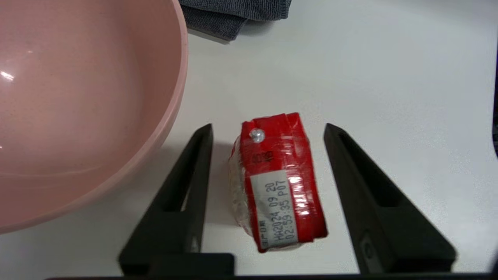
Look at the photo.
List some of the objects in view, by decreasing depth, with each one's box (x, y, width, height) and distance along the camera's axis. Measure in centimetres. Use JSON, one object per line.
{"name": "pink bowl", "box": [0, 0, 188, 233], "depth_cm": 17.4}
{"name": "red snack package", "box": [230, 113, 98, 139], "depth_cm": 9.5}

